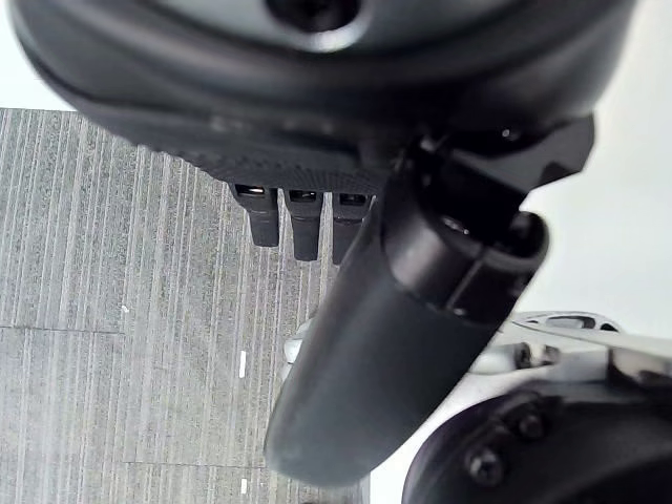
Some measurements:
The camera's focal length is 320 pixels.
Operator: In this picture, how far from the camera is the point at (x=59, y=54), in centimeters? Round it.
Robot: 4
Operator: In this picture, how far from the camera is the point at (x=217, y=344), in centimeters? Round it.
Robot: 61
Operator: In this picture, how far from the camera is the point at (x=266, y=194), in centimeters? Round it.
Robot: 11
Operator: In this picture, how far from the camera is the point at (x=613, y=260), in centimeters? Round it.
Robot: 28
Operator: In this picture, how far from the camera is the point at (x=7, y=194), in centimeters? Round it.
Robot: 60
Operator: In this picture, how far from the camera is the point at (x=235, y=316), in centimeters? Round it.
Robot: 61
